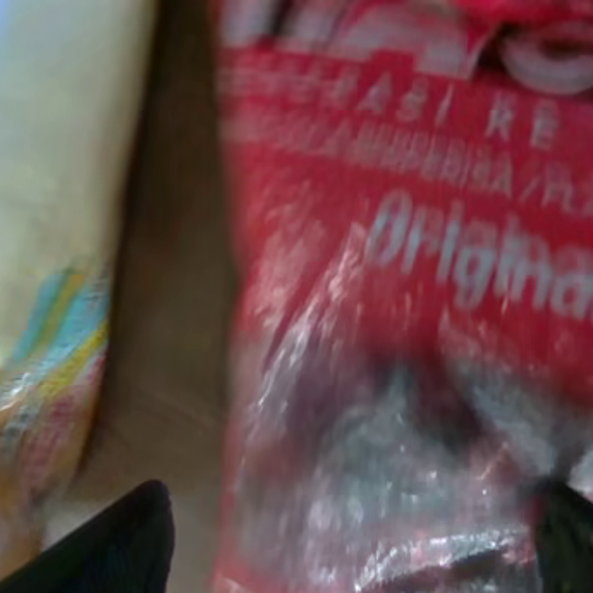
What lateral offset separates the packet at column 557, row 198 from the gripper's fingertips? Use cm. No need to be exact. right by 3 centimeters
